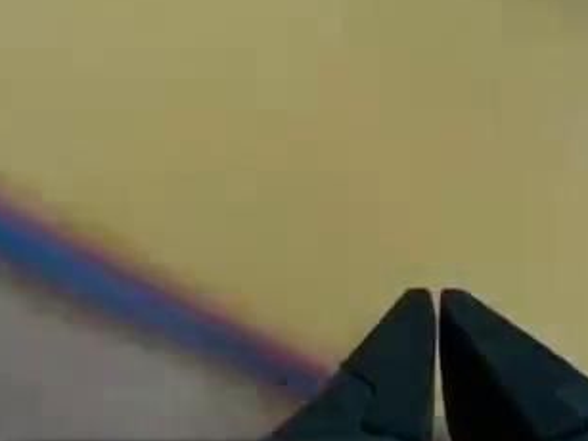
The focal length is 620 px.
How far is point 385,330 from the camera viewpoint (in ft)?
0.276

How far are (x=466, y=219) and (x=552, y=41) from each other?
0.280ft

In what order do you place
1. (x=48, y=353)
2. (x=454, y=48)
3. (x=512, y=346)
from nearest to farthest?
(x=512, y=346) → (x=48, y=353) → (x=454, y=48)

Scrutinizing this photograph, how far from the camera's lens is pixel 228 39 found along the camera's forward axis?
0.152 meters

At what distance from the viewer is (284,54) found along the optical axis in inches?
6.14

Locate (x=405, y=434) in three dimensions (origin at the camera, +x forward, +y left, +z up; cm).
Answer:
(5.7, -1.0, -2.0)

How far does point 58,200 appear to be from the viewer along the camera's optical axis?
12.3 cm

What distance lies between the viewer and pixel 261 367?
0.123 metres

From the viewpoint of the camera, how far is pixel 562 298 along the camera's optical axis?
157 mm

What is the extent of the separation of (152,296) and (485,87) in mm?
113

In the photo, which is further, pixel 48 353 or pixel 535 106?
pixel 535 106

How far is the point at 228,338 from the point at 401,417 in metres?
0.067

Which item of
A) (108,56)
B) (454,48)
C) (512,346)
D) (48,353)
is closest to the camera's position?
(512,346)

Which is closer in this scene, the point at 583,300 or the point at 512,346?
the point at 512,346

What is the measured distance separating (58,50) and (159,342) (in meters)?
0.064

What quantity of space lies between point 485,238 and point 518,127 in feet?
0.137

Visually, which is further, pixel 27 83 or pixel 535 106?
pixel 535 106

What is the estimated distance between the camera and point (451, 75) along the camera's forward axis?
0.174 m

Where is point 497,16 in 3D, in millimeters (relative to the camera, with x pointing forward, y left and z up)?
(192, -65, 66)

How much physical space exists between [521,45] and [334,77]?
0.074m

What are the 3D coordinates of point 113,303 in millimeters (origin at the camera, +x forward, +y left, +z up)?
(119, 32, -15)

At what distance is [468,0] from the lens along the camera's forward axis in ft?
0.623

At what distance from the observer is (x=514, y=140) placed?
173mm
